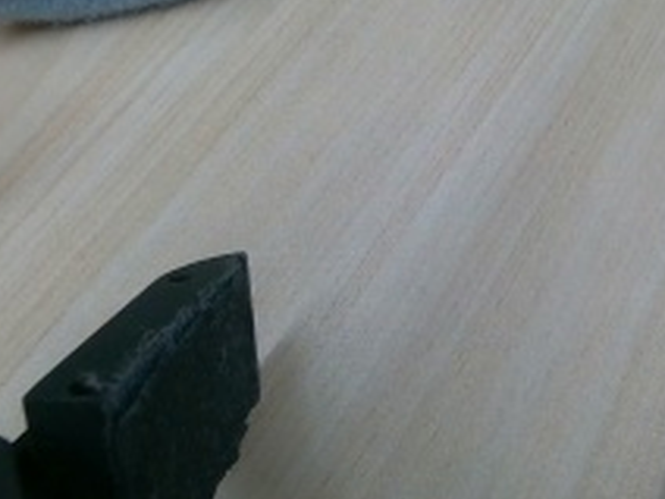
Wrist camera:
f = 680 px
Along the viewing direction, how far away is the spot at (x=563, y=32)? It's roughly 13 centimetres from the lens.
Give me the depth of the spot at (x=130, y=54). Looks like 15 centimetres.
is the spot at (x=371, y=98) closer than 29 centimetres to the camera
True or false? True
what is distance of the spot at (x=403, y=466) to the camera 10 centimetres or so.
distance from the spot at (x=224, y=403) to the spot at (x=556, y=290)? Estimated: 6 centimetres.
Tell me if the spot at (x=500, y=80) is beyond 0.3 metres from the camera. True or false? False
